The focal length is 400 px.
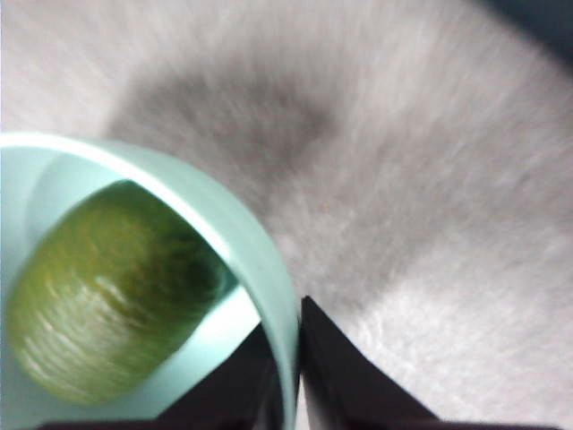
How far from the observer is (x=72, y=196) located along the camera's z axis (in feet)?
0.43

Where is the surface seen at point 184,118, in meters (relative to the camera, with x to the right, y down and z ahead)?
(-0.039, -0.034, 0.144)

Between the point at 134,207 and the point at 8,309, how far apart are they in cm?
4.8

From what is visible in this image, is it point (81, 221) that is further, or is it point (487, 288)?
point (487, 288)

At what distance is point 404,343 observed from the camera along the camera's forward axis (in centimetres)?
15.9

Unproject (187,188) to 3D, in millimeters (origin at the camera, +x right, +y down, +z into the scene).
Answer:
(-26, -6, 99)

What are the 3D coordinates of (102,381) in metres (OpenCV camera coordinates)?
(-0.054, 0.047, 0.114)

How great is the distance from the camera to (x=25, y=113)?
0.507ft

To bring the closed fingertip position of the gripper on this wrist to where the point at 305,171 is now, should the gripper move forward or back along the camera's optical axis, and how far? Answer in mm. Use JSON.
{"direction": "forward", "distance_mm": 21}

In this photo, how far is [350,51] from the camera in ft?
0.42

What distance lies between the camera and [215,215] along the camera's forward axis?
3.76 inches

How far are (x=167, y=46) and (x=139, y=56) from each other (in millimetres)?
11

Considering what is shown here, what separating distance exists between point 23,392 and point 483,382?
164mm

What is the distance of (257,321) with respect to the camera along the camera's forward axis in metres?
0.14

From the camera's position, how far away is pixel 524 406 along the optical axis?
0.16 m

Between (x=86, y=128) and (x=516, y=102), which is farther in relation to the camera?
(x=86, y=128)

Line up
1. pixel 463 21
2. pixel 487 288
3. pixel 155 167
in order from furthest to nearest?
pixel 487 288
pixel 463 21
pixel 155 167

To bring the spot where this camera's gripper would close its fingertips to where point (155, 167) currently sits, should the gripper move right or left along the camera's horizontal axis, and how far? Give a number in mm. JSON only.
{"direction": "left", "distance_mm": 34}

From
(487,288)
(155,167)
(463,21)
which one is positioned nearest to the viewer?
(155,167)

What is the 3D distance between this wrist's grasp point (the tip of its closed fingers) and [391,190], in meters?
0.05

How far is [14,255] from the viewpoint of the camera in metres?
0.13

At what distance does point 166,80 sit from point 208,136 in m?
0.02

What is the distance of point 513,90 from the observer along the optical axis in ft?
0.41

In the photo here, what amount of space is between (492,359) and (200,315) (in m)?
0.11

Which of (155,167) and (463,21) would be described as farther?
(463,21)

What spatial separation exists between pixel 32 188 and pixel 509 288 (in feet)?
0.53

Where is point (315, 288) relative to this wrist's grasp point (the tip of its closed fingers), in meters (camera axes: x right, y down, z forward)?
(0.008, 0.000, 0.035)
